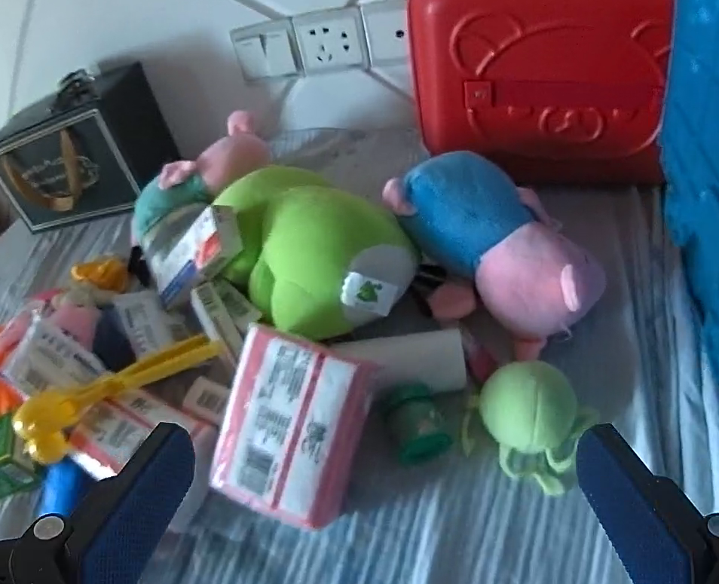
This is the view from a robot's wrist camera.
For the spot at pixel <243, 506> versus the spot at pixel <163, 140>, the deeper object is the spot at pixel <163, 140>.
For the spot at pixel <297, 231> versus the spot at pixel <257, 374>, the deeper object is the spot at pixel <297, 231>.
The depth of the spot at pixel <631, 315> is three hundred thirty-seven millimetres.
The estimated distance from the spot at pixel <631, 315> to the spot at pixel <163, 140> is six hundred twenty millimetres.
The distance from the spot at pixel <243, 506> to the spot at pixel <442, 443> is one hundred fifty-five millimetres.
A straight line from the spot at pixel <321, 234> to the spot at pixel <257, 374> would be one hundred eleven millimetres long.
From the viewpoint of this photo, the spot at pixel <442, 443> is three hundred one millimetres away.
